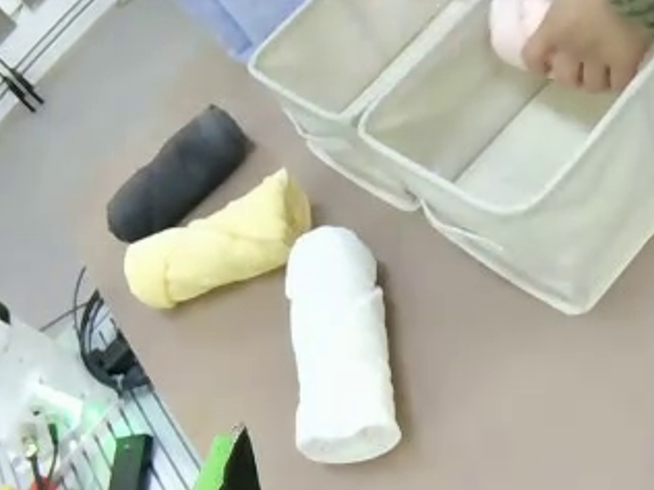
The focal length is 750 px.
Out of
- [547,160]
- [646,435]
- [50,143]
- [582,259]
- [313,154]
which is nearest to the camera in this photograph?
[646,435]

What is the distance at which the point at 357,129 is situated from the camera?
2.169 feet

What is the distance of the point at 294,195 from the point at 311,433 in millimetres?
295

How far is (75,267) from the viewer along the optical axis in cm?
283.2

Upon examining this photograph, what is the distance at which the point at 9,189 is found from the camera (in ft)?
11.969

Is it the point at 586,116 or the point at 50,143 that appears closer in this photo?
the point at 586,116

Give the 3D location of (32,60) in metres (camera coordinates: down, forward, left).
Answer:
(-1.100, 4.271, 1.822)

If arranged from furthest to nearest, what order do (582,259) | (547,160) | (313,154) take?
(313,154) → (547,160) → (582,259)

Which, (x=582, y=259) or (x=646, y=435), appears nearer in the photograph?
(x=646, y=435)

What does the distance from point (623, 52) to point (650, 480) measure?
318 mm

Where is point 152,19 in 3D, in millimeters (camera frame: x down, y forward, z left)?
(-1184, 3822, 954)

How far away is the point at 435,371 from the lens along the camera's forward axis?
2.088 feet

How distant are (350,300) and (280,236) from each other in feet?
0.469

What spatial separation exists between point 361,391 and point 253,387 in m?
0.193

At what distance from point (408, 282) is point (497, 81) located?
8.49 inches

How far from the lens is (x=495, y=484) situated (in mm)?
550

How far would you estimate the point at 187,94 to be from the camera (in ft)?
3.798

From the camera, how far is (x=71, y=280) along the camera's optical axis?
9.130ft

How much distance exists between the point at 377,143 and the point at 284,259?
21.1cm

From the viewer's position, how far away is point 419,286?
0.697m

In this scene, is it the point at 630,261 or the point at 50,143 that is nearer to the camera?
the point at 630,261

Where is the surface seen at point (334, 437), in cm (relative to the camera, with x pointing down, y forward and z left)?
(14.8, 56.8, -0.3)

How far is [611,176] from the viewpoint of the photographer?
0.517 m
